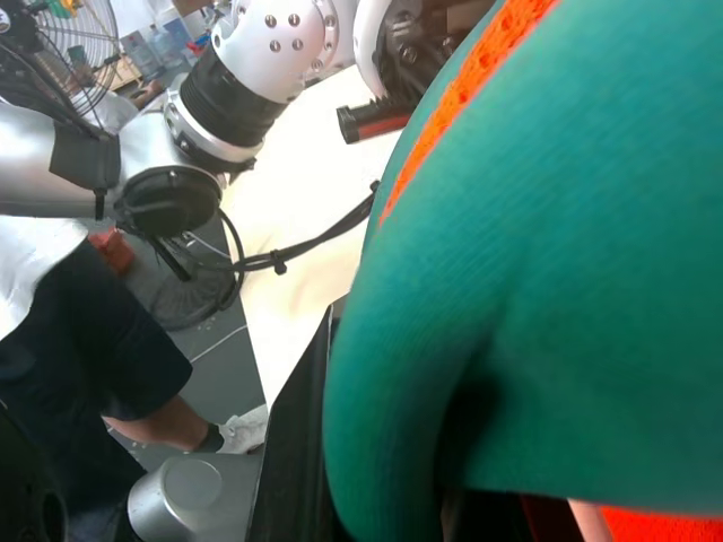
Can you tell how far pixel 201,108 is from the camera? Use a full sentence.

The range from the camera to pixel 201,108 is 250 mm.

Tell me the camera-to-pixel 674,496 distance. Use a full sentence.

The camera is separated from pixel 674,496 by 52 mm.

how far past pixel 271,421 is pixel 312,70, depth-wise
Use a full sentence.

Measured from the camera, pixel 312,70 sits behind pixel 271,421 by 171 mm.

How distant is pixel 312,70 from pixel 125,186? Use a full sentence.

The 3D distance between pixel 125,186 and pixel 312,70 comes to 133 mm.

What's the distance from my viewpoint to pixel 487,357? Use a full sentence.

The depth of pixel 487,357 is 53 mm.

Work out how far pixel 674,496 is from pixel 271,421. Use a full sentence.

Going straight from pixel 674,496 to pixel 271,421 covers 51 mm.

